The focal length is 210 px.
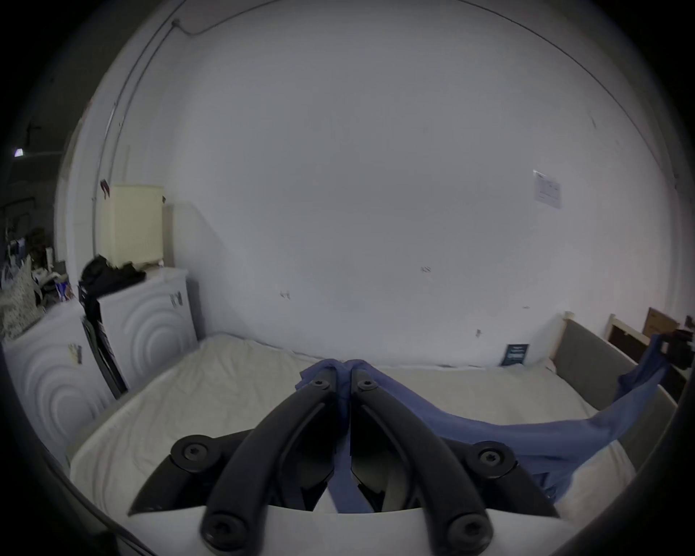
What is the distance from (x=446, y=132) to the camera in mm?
697

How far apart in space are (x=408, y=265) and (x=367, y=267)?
0.179 metres

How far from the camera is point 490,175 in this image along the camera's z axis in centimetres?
71.0

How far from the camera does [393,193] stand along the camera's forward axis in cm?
80.3

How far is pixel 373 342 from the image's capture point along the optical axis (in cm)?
95.9

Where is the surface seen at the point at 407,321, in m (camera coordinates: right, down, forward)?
(0.272, 0.194, 0.912)

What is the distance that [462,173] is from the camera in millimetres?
734

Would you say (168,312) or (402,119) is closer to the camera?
(402,119)

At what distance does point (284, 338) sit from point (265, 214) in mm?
636

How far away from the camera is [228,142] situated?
2.746 ft

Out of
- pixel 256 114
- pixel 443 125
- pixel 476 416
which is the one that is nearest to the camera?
pixel 476 416

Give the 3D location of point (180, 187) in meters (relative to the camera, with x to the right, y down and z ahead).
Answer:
(-1.070, -0.587, 0.943)

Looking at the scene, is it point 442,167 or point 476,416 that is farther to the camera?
point 442,167

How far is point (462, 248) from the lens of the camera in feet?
2.648

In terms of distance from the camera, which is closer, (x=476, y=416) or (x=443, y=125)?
(x=476, y=416)

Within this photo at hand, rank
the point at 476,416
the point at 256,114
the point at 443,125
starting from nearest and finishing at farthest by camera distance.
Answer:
1. the point at 476,416
2. the point at 443,125
3. the point at 256,114

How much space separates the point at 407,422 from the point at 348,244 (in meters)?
0.843

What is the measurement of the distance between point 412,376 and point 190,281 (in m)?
1.376

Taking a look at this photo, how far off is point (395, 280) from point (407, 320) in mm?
201

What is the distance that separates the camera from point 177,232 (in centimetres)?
101.5

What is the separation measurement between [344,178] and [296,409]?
2.916ft

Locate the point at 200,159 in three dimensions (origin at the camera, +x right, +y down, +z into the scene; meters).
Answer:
(-0.872, -0.712, 0.881)

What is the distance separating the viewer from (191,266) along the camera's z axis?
104.4cm
